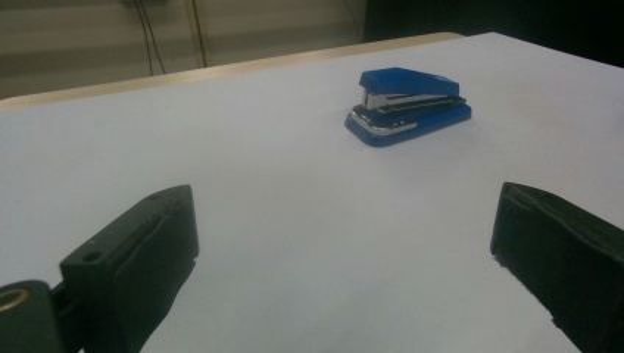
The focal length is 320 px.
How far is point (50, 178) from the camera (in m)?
0.247
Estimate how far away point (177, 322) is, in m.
0.162
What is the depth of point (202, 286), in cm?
17.8
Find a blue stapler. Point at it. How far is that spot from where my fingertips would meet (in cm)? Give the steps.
Where the fingertips would meet: pixel (339, 197), depth: about 11.4 cm
Blue stapler: pixel (412, 105), depth: about 30.4 cm
Forward = object depth - fingertip depth = 30.4 - 11.4 = 19.0 cm
Right of the fingertips: about 8.6 cm
Down from the fingertips: about -7.6 cm
Straight-line distance = sqrt(forward^2 + right^2 + down^2) = sqrt(19.0^2 + 8.6^2 + (-7.6)^2) = 22.2 cm
